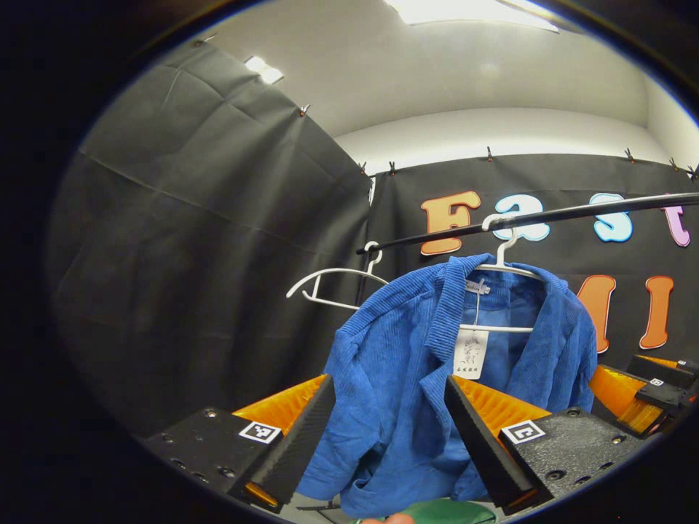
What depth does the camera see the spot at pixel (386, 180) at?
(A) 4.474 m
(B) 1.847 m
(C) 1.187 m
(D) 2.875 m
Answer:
C
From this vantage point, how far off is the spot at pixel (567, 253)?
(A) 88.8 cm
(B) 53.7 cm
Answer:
B
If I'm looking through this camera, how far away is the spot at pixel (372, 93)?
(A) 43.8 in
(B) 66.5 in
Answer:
B
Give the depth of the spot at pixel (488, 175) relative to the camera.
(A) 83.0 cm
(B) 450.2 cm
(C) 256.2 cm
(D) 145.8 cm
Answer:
A
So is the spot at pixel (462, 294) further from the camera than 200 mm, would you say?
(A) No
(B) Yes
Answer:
B
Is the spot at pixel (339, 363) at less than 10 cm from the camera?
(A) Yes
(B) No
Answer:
B
